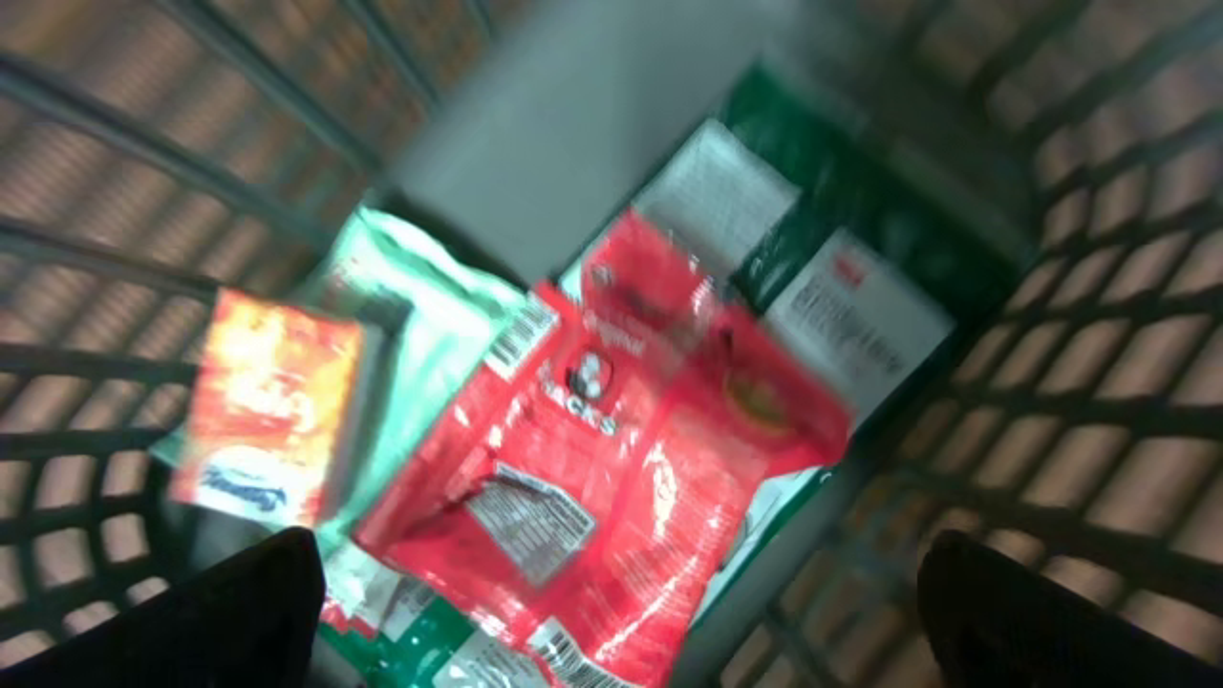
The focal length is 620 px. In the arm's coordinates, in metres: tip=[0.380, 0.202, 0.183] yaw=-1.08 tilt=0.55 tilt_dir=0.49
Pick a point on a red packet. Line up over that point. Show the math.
Red packet: pixel (612, 440)
Going straight down, the gripper lands at: (611, 472)
Gap right in the picture ≈ 0.001 m
Gap up in the picture ≈ 0.012 m
Picture right, in the arm's axes = (cos(yaw), sin(yaw)) = (cos(-1.08), sin(-1.08)) = (0.471, -0.882)
Picture up, in the arm's axes = (-sin(yaw), cos(yaw)) = (0.882, 0.471)
Move = gap right · picture right + gap up · picture up = 0.001 · (0.471, -0.882) + 0.012 · (0.882, 0.471) = (0.011, 0.005) m
Goal = tip + move = (0.380, 0.202) + (0.011, 0.005) = (0.391, 0.207) m
Distance to move = √(0.011² + 0.005²) = 0.012 m
Lined up to begin with (within 0.02 m)? 0.012 < 0.02, so yes
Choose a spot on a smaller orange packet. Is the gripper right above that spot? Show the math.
Smaller orange packet: pixel (268, 400)
Going straight down, the gripper lands at: (611, 472)
Gap right in the picture ≈ -0.117 m
Gap up in the picture ≈ 0.025 m
Picture right, in the arm's axes = (cos(yaw), sin(yaw)) = (cos(-1.08), sin(-1.08)) = (0.471, -0.882)
Picture up, in the arm's axes = (-sin(yaw), cos(yaw)) = (0.882, 0.471)
Move = gap right · picture right + gap up · picture up = -0.117 · (0.471, -0.882) + 0.025 · (0.882, 0.471) = (-0.033, 0.115) m
Goal = tip + move = (0.380, 0.202) + (-0.033, 0.115) = (0.347, 0.317) m
Distance to move = √((-0.033)² + 0.115²) = 0.120 m
Lined up (within 0.02 m)? 0.120 ≥ 0.02, so no
